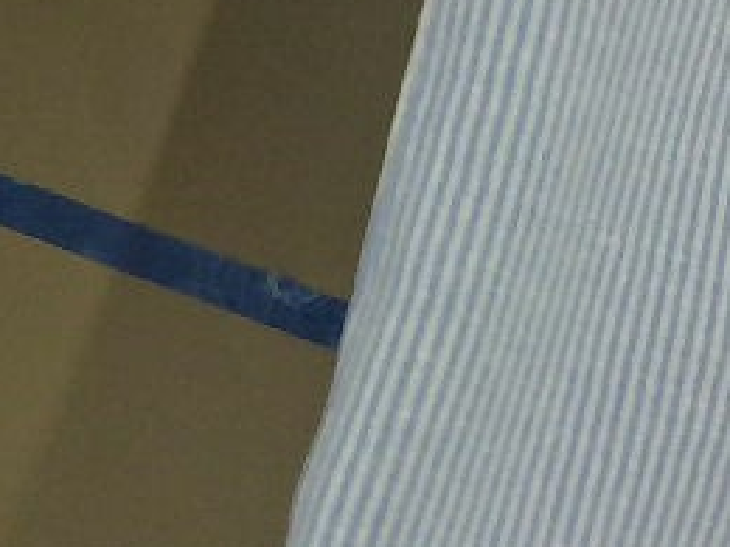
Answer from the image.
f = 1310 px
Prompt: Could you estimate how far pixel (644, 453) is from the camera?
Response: 21.0 centimeters.

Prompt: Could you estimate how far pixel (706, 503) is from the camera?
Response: 21.3 centimeters.

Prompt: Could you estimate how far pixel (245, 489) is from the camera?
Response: 25.8 centimeters.

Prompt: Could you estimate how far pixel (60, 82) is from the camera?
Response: 24.5 centimeters.

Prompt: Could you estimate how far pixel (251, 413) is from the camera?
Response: 25.5 centimeters.

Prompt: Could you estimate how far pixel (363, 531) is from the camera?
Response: 19.2 centimeters.

